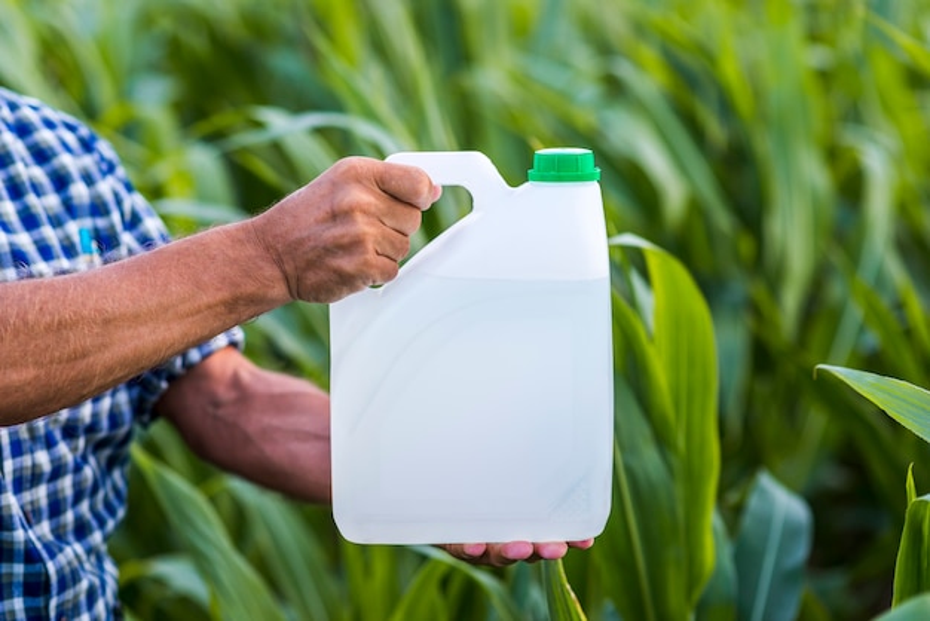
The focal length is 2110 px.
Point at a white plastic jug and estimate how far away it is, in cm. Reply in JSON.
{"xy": [482, 369], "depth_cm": 153.2}
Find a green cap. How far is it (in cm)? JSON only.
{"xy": [563, 165], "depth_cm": 149.9}
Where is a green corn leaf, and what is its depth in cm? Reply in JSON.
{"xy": [688, 398], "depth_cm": 183.3}
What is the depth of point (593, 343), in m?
1.523
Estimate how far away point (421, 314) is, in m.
1.531
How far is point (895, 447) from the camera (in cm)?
221.7
